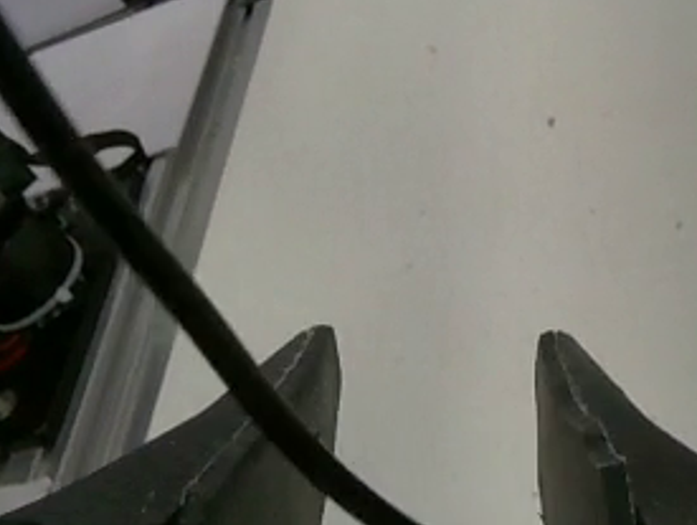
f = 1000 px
What's the depth to the surface at column 439, row 183 in centimeters?
=> Approx. 50.9cm
From the camera's point of view, is the surface at column 3, row 467 more than 30cm away? Answer yes or no.
=> Yes
Between the surface at column 614, row 237 and the surface at column 290, row 505, which is nearer the lens?
=> The surface at column 290, row 505
Could you estimate how far the surface at column 490, row 516 is from the camera in centimeters?
=> Approx. 37.4cm
Of the surface at column 581, row 125 and the surface at column 186, row 257, which lies nearer to the camera?
=> The surface at column 581, row 125
